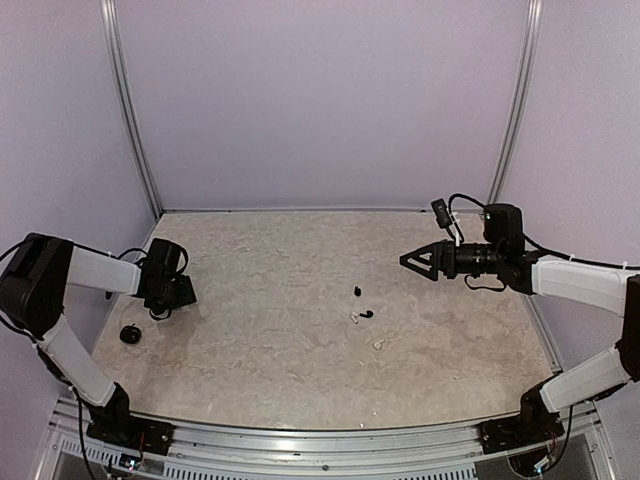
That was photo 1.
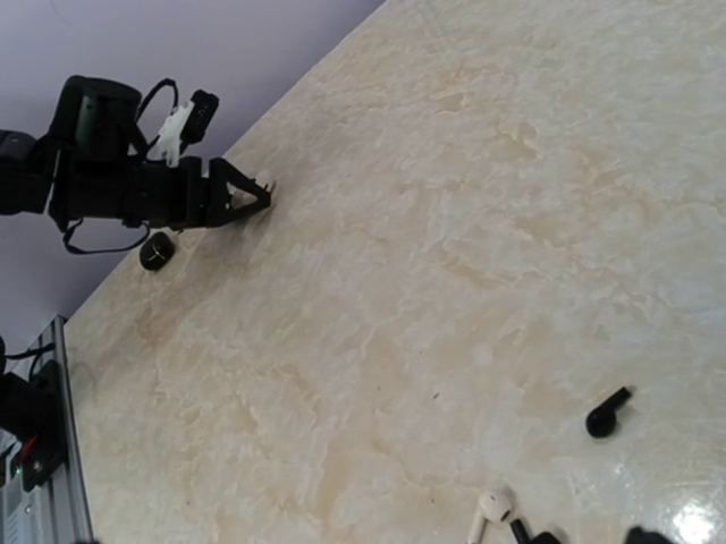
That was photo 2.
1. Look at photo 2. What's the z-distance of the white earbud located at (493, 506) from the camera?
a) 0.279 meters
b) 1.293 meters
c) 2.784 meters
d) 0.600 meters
a
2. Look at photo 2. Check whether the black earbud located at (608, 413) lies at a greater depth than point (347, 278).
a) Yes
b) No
b
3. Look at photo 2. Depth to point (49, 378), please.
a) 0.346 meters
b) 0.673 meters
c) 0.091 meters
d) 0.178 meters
b
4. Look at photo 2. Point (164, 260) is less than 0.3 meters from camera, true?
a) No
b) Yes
a
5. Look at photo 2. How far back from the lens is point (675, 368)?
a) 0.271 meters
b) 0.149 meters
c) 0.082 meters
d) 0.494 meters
a
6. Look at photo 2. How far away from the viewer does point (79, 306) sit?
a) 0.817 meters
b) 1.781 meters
a
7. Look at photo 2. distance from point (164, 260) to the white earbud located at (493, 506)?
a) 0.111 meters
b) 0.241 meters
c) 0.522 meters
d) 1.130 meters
c
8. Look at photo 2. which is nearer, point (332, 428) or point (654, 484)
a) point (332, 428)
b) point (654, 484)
b
